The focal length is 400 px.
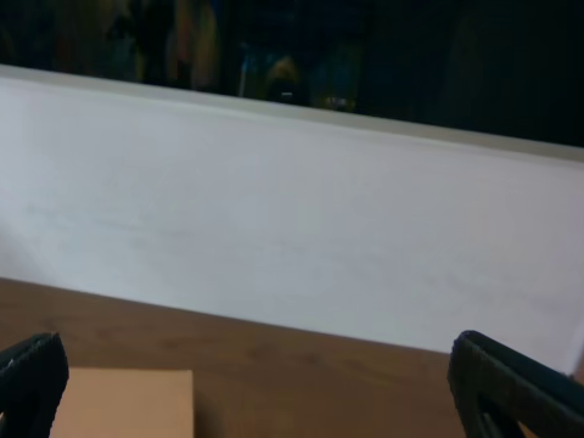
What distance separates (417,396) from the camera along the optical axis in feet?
1.988

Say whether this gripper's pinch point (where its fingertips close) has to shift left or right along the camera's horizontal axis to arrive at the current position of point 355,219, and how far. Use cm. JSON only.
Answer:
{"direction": "right", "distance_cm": 11.3}

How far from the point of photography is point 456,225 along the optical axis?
67.1 centimetres

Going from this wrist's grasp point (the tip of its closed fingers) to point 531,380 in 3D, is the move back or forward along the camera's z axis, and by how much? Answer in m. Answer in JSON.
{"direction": "back", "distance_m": 0.023}

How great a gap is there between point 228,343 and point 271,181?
272 mm

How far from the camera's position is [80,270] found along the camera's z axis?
0.681m

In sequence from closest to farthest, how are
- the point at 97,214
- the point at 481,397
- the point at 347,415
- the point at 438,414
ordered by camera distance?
the point at 481,397 → the point at 347,415 → the point at 438,414 → the point at 97,214

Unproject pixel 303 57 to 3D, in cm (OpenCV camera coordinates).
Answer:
(1.8, -27.7, 68.0)

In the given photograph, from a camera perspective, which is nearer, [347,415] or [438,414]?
[347,415]

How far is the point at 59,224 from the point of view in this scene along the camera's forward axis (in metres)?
0.657

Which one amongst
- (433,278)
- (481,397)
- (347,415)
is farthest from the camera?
(433,278)

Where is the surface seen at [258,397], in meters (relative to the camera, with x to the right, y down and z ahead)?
(-0.046, 0.243, 0.535)

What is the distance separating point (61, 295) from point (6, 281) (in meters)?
0.114

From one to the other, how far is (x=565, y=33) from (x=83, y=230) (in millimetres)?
863

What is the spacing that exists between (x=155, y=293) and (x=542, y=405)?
2.294ft

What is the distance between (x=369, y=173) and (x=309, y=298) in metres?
0.239

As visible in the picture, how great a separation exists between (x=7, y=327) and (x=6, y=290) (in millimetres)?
123

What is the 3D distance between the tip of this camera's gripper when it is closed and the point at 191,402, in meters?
0.317

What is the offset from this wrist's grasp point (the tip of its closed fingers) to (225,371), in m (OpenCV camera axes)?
(-0.088, 0.188, 0.475)

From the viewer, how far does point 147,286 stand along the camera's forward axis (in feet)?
2.269

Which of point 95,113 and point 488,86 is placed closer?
point 95,113

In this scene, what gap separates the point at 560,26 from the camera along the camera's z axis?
67.0 centimetres

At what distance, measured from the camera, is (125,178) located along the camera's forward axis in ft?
2.089

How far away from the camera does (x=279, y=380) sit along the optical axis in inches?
22.70

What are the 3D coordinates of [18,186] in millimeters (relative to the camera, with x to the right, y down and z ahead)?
(-474, -56, 637)

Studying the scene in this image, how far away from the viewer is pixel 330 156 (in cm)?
63.5

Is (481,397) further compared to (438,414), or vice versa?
(438,414)
